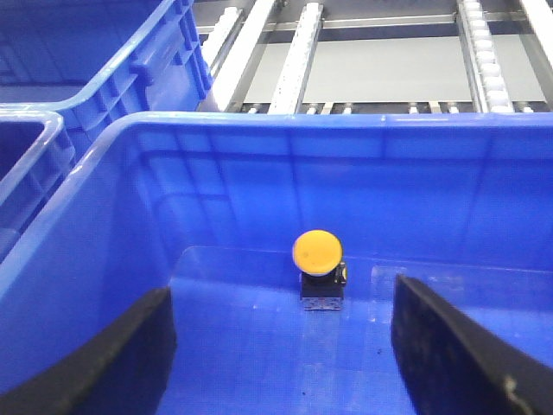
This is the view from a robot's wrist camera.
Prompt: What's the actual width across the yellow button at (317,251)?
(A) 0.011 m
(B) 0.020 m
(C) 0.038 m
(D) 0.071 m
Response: C

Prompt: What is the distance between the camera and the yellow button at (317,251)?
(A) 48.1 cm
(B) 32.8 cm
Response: B

